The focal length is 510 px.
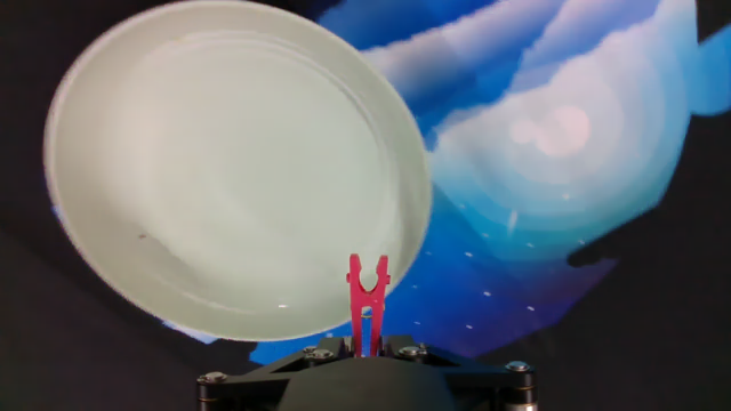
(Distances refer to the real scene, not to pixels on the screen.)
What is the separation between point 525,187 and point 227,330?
20.1 centimetres

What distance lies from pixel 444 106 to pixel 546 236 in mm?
107

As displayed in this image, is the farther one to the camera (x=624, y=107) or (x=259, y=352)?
(x=259, y=352)

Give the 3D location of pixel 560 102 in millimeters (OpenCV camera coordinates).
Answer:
(100, -58, 272)

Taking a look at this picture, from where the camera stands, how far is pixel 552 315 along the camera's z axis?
0.347 meters

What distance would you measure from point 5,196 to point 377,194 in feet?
0.727

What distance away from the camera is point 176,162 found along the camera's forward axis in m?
0.289

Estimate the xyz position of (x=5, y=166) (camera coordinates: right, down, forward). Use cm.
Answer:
(-21.0, -2.7, 29.6)

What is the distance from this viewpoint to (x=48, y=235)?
0.321m

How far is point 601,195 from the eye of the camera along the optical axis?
300 millimetres

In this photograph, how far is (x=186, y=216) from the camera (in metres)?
0.307

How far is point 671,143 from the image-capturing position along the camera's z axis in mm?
283

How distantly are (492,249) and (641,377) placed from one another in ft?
0.540

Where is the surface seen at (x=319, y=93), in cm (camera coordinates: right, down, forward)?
(-2.6, -6.2, 26.6)

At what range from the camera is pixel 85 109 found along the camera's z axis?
25.8 centimetres

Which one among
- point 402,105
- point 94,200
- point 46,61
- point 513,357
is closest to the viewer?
point 402,105

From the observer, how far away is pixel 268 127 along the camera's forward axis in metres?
0.278

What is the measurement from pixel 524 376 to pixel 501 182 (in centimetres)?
18.4

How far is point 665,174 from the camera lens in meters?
0.292

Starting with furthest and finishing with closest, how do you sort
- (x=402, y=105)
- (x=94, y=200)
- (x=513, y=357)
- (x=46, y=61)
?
(x=513, y=357), (x=94, y=200), (x=46, y=61), (x=402, y=105)

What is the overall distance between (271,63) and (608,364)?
1.007 feet

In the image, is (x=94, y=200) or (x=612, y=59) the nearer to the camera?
(x=612, y=59)

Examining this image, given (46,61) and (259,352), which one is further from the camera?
(259,352)
